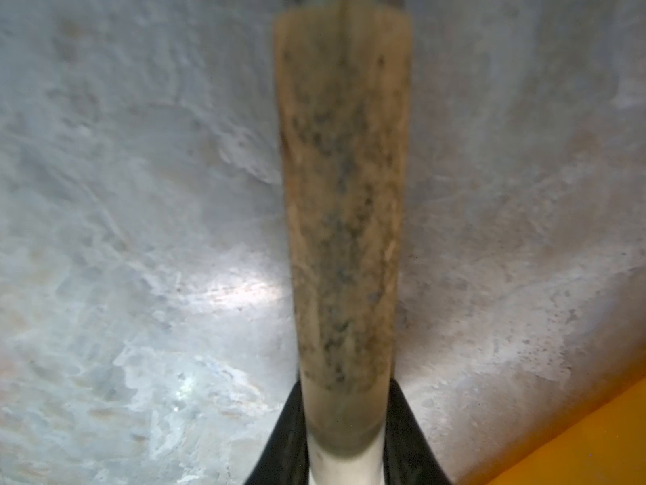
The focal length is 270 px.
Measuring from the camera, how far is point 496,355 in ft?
0.284

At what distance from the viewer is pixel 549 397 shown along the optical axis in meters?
0.096

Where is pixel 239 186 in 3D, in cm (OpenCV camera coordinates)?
(-1.9, -1.2, 6.3)

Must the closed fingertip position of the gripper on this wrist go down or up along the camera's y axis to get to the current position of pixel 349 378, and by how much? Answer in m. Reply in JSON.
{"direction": "up", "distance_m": 0.024}

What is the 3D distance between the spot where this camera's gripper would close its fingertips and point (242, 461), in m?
0.061

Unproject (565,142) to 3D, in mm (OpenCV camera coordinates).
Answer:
(53, -20, 55)

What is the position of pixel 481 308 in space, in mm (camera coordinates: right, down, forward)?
(47, 18, 77)

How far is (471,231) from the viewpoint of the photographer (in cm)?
6.6

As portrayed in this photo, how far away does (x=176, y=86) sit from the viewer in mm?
54

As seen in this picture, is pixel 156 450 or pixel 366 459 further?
pixel 156 450

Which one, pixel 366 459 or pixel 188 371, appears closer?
pixel 366 459

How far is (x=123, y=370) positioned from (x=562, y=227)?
0.134 meters

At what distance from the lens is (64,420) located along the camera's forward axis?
10.6 cm

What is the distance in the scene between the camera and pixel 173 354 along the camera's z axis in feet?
0.292

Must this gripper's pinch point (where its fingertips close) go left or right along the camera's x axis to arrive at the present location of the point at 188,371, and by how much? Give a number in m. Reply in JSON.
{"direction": "left", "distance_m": 0.051}

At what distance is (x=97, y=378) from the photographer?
95mm

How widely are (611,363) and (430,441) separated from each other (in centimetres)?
7.1

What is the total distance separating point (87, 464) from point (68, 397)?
0.043 m

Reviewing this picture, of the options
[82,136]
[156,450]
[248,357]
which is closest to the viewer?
[82,136]

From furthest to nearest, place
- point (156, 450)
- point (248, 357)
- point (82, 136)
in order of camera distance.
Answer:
1. point (156, 450)
2. point (248, 357)
3. point (82, 136)

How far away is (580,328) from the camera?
0.263 feet

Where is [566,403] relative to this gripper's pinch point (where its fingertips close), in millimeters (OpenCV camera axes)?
(85, 8, 3)

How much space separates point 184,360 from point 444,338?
8.3 cm

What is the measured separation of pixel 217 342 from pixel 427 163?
76mm

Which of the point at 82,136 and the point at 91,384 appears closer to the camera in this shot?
the point at 82,136

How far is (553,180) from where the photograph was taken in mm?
59
